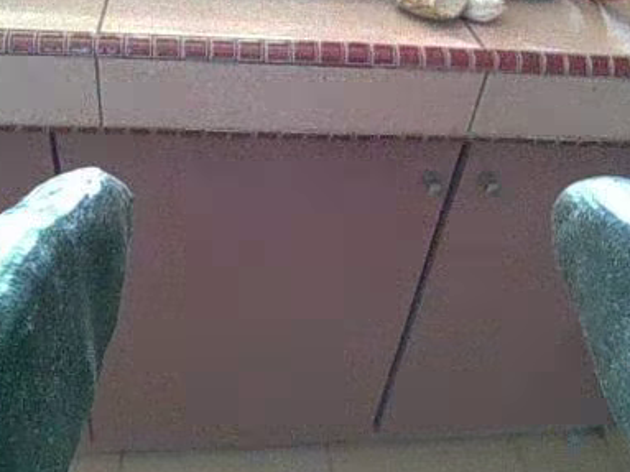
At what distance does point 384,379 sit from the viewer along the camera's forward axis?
2.830ft

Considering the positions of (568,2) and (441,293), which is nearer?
(568,2)

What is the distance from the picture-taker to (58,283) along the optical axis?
0.071 meters

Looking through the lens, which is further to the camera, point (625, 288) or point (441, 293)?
point (441, 293)

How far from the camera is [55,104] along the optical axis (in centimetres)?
46.5

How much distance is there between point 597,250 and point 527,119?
18.99 inches

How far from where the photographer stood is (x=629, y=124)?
563mm

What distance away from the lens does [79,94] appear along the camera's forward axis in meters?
0.463

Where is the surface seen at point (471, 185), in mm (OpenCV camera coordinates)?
(152, -50, 649)

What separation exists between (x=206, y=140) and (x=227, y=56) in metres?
0.120

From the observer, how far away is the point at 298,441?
3.062 ft

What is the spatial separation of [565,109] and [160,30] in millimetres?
329

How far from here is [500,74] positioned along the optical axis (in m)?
0.510

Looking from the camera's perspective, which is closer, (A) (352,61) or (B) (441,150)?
(A) (352,61)

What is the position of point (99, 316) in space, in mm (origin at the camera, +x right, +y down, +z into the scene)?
(-28, 10, 86)

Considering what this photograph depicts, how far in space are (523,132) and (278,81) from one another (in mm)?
214

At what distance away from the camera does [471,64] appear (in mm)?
502

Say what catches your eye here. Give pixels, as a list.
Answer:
- cabinet doors (260, 270)
